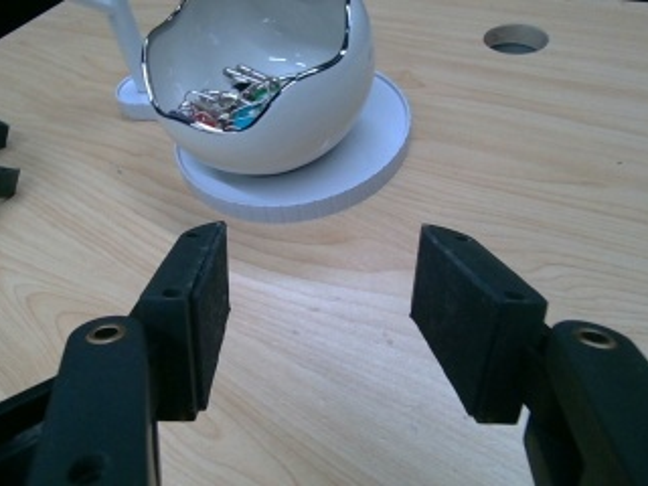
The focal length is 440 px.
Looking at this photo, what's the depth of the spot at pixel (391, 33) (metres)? 0.402 m
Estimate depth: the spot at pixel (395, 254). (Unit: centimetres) 25.1 cm
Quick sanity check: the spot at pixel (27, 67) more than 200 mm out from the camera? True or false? true
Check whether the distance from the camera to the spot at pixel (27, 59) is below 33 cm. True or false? false
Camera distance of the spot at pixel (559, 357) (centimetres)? 6.9 cm
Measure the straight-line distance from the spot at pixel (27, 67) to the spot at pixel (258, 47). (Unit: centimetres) 30.8 cm
